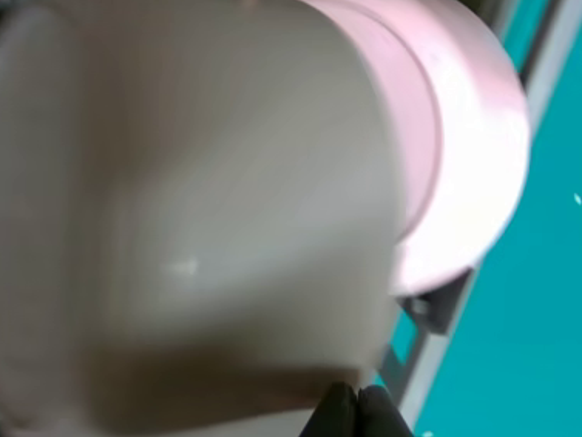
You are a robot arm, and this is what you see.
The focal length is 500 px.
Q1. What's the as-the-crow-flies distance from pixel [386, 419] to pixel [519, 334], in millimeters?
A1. 278 millimeters

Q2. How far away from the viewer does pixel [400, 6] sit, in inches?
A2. 5.3 inches

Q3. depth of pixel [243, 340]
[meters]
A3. 0.092 meters

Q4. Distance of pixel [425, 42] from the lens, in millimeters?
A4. 133 millimeters

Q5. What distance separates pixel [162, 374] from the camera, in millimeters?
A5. 91 millimeters

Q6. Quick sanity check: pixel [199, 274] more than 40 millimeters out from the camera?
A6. yep

